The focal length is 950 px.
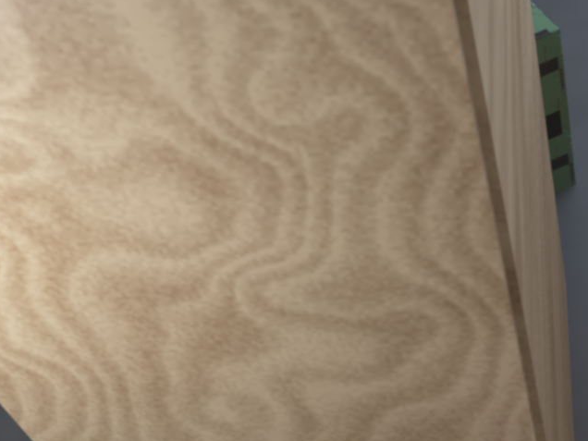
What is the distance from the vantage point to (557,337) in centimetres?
55.4

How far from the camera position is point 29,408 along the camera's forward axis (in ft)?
1.417

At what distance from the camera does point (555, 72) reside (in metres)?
0.742

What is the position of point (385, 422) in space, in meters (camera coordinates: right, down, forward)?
(0.038, 0.083, 0.394)

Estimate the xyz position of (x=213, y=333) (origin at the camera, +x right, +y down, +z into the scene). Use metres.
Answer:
(-0.031, 0.043, 0.366)

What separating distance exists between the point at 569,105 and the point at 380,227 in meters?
0.646

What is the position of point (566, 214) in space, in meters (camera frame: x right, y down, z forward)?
(0.230, -0.005, 0.810)

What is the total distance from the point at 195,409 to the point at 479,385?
0.123 m

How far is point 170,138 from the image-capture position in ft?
0.961

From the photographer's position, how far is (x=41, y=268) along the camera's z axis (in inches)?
13.88

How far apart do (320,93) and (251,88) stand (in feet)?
0.066

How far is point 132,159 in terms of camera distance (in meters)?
0.302

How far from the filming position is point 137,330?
1.223ft

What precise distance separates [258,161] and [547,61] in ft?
1.625

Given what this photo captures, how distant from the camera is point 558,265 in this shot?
2.175 ft

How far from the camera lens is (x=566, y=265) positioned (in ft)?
2.536
